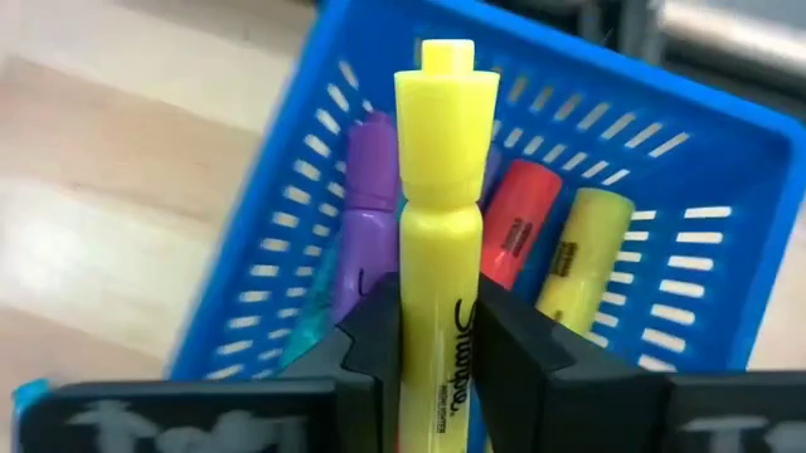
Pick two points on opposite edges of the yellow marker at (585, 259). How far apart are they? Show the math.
True span ≈ 1.9 cm
Endpoints: (557, 249), (613, 269)
Span in pixels = √((613 - 557)² + (269 - 249)²) = 59 px
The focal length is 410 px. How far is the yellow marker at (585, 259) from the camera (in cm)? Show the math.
Depth = focal length × true span / span in pixels = 410 × 1.9 / 59 = 13.2 cm
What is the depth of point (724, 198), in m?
0.112
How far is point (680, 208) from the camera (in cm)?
12.4
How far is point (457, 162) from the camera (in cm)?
7.7
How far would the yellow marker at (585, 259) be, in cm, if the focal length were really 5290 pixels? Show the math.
Depth = focal length × true span / span in pixels = 5290 × 1.9 / 59 = 170.4 cm
